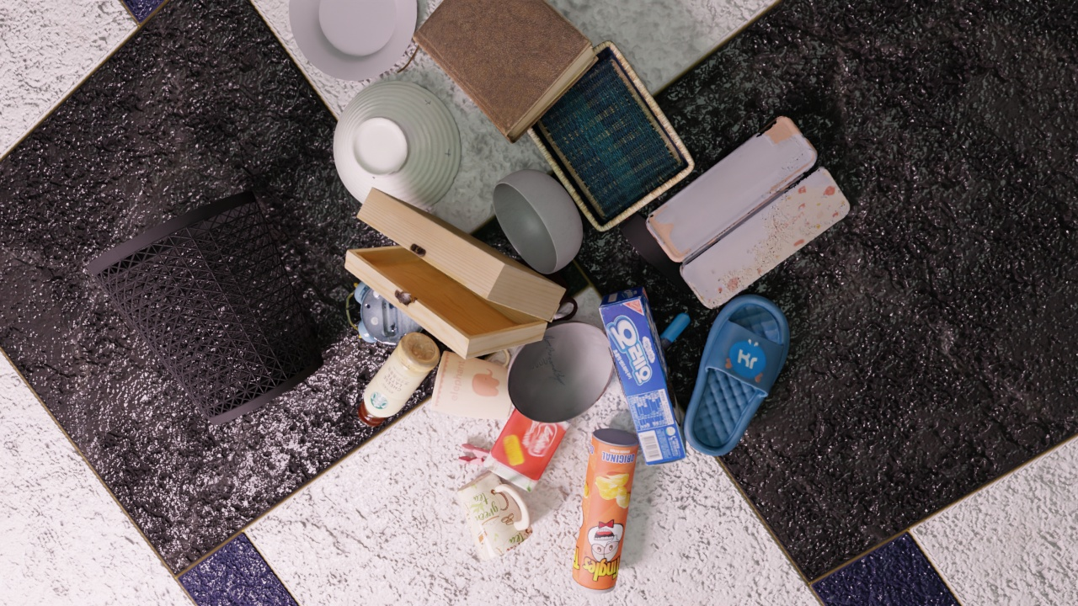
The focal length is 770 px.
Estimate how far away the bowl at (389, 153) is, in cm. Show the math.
Edges: (409, 82), (410, 204)
Actual size across the line of sight ≈ 15.8 cm
Size in the image = √((410 - 409)² + (204 - 82)²) = 122 px
Distance = focal length × actual size / size in the image = 770 × 15.8 / 122 = 99.7 cm
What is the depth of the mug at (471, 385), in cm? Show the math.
Edges: (433, 390), (512, 405)
Actual size across the line of sight ≈ 10.8 cm
Size in the image = √((512 - 433)² + (405 - 390)²) = 80 px
Distance = focal length × actual size / size in the image = 770 × 10.8 / 80 = 104.0 cm
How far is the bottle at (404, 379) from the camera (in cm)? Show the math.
Edges: (430, 337), (362, 421)
Actual size across the line of sight ≈ 14.5 cm
Size in the image = √((430 - 362)² + (421 - 337)²) = 108 px
Distance = focal length × actual size / size in the image = 770 × 14.5 / 108 = 103.4 cm
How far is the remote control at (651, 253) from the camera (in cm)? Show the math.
Edges: (628, 218), (685, 293)
Actual size across the line of sight ≈ 12.1 cm
Size in the image = √((685 - 628)² + (293 - 218)²) = 94 px
Distance = focal length × actual size / size in the image = 770 × 12.1 / 94 = 99.1 cm
